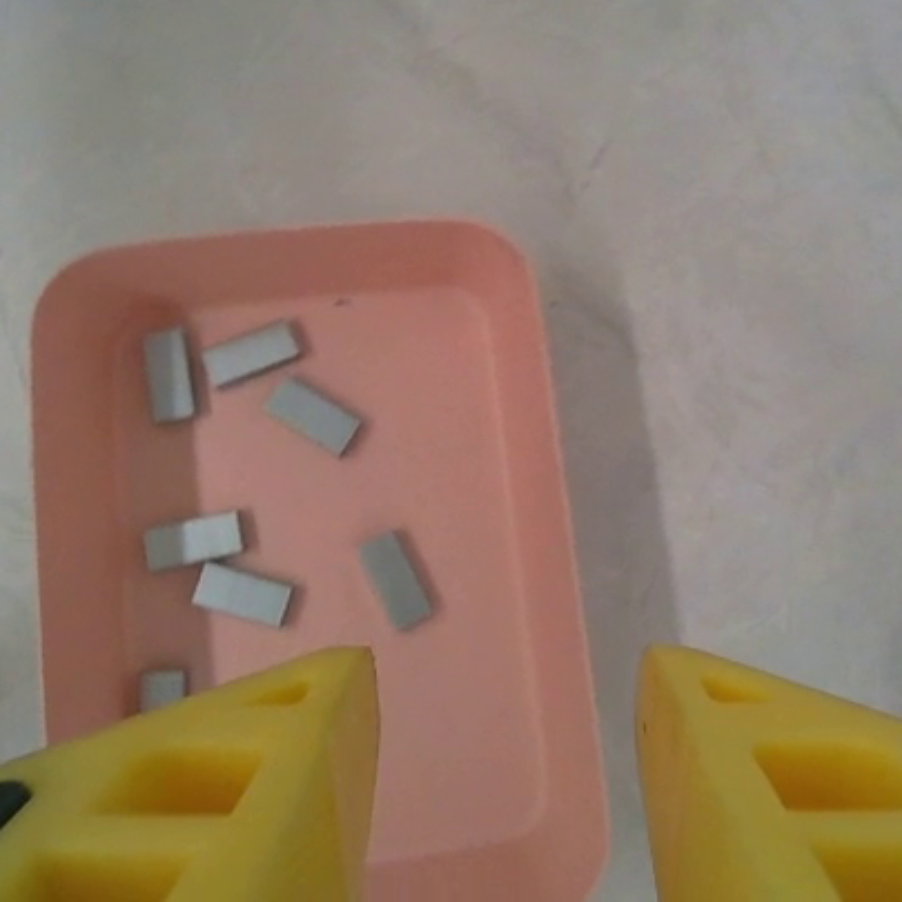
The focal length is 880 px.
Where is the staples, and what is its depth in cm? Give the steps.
Position in the image: (312, 415)
Edge pixels: (274, 388), (352, 440)
Apparent span = √((352 − 274)² + (440 − 388)²) = 94 px
Real span ≈ 2.8 cm
Depth = focal length × real span / apparent span = 880 × 2.8 / 94 = 26.2 cm
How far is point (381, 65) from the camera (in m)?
0.290
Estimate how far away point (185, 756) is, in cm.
7.0
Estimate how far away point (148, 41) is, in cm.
28.2
